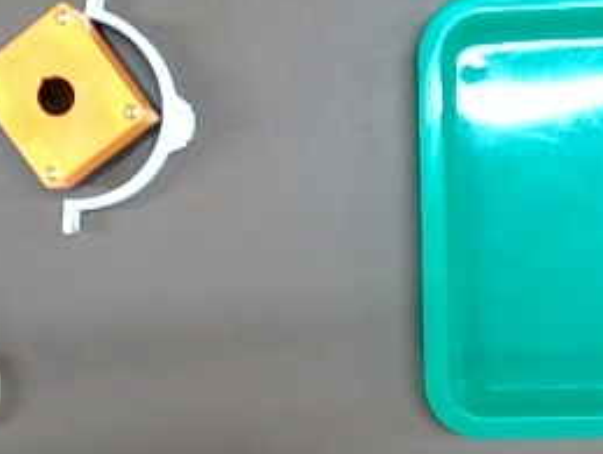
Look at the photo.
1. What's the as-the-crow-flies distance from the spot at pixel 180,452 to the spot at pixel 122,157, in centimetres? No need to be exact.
approx. 20 cm
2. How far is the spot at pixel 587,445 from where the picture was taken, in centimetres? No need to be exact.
approx. 56 cm
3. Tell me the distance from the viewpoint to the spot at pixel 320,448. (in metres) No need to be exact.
approx. 0.58 m
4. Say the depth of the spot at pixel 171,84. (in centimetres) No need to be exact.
approx. 56 cm
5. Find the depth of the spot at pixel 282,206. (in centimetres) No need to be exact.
approx. 57 cm
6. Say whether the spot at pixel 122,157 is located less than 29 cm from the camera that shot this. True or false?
false
